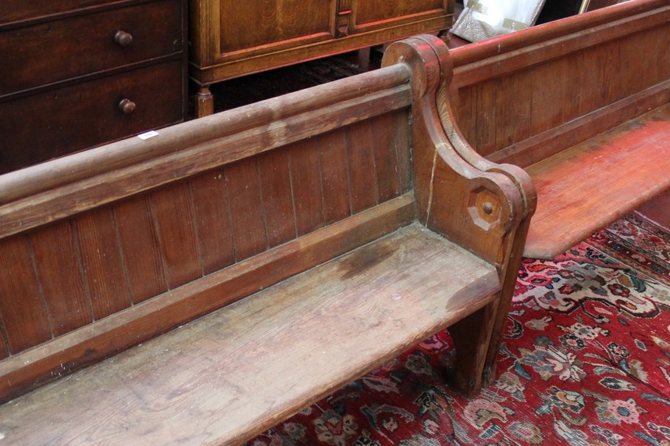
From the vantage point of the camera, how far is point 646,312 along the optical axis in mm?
3075

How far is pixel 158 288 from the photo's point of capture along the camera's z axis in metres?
1.99

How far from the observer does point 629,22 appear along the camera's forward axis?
318cm

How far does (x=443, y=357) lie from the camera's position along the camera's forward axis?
2.75m

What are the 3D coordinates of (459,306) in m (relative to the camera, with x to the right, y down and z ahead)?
(0.34, 0.23, 2.20)

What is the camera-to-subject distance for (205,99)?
12.4 feet

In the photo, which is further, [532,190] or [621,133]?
[621,133]

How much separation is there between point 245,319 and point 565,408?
1157 mm

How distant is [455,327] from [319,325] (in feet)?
1.93

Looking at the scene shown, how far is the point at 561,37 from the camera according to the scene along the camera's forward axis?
9.46 feet

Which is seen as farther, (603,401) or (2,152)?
(2,152)

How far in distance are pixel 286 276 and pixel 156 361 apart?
0.48m

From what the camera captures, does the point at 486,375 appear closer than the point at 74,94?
Yes

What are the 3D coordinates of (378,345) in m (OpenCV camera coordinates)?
(0.11, 0.31, 2.04)

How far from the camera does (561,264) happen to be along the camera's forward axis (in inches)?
131

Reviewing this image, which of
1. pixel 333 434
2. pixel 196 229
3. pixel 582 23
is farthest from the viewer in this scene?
pixel 582 23

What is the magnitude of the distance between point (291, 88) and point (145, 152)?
10.3ft

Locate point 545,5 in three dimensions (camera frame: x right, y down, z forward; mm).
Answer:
(1492, -1541, 5745)

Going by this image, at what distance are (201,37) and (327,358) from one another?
7.01ft

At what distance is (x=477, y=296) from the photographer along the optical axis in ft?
7.37

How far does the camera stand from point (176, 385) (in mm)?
1867

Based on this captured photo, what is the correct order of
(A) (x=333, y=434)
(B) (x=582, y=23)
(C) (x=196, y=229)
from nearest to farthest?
(C) (x=196, y=229)
(A) (x=333, y=434)
(B) (x=582, y=23)

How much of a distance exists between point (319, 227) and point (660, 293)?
162cm
